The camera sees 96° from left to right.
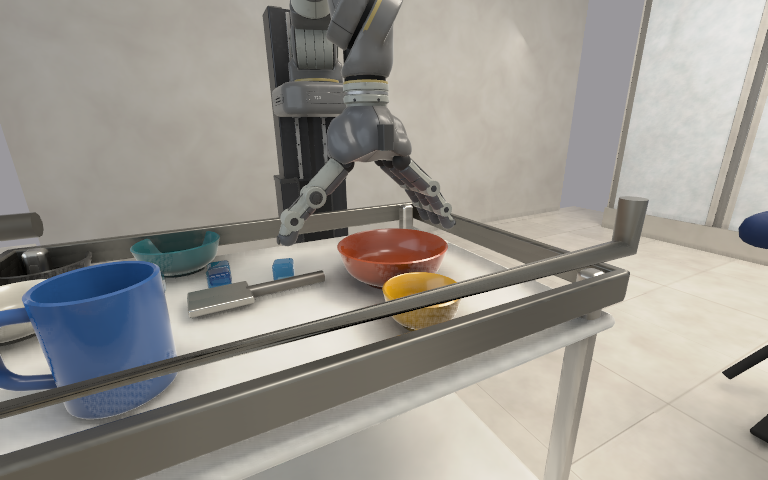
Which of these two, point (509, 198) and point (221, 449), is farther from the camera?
point (509, 198)

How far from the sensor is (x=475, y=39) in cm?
340.6

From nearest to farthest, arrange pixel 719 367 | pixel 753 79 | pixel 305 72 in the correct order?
pixel 305 72
pixel 719 367
pixel 753 79

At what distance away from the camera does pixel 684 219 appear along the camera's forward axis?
125.35 inches

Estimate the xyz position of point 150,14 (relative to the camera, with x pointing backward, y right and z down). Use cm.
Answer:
(-228.5, -153.3, -148.1)

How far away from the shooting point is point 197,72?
2480mm

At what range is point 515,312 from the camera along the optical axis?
0.30m

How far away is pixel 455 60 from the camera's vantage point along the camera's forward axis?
132.63 inches

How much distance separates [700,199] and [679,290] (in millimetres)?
1268

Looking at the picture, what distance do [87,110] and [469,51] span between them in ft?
10.37

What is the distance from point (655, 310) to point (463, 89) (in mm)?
2530

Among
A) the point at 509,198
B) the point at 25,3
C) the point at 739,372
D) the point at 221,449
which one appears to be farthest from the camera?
the point at 509,198

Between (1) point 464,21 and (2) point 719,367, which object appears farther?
(1) point 464,21

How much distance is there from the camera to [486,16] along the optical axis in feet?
11.13

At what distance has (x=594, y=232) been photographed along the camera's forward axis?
3.66 m

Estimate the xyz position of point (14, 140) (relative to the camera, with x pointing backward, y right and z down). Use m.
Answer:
(-2.157, -2.290, -0.617)

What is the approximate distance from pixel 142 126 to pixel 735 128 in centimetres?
452.6

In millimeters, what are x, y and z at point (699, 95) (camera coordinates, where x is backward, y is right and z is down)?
(-2959, 2683, -1229)

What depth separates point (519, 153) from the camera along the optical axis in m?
4.06

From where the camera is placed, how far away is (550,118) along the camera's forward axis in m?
4.13

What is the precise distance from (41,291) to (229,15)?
113.68 inches

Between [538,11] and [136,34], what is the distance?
367.4 cm

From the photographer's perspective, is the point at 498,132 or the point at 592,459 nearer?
the point at 592,459
